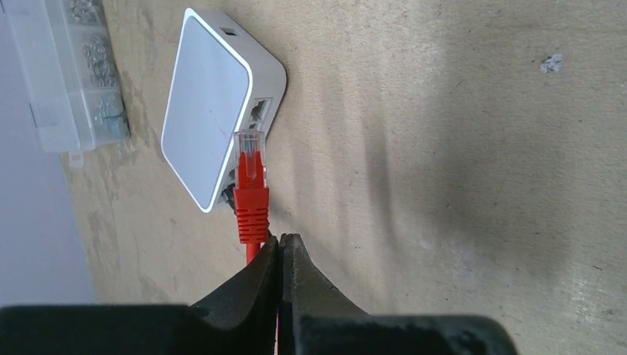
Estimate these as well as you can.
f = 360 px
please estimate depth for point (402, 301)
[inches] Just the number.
6.8

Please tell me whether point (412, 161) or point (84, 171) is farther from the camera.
point (84, 171)

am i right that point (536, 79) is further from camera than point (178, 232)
No.

